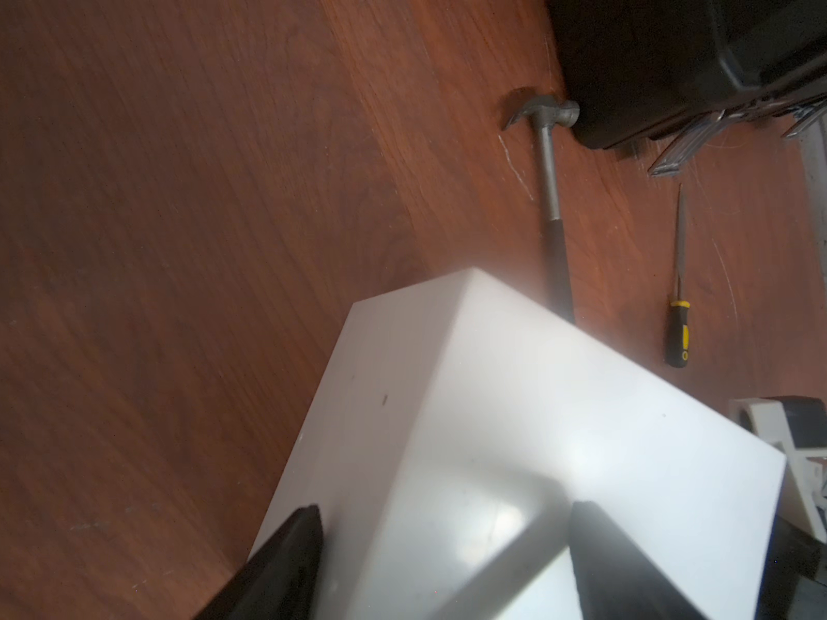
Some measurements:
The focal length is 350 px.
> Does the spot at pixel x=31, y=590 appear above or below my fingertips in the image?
below
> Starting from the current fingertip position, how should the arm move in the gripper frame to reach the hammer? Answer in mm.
75 millimeters right, 96 millimeters up, 231 millimeters forward
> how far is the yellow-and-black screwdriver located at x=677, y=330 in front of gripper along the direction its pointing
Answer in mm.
229 millimeters
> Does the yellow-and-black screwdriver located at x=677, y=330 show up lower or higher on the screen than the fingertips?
higher
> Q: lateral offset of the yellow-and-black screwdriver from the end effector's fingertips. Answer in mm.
221 millimeters right
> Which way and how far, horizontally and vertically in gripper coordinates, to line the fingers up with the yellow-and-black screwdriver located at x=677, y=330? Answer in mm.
221 millimeters right, 74 millimeters down
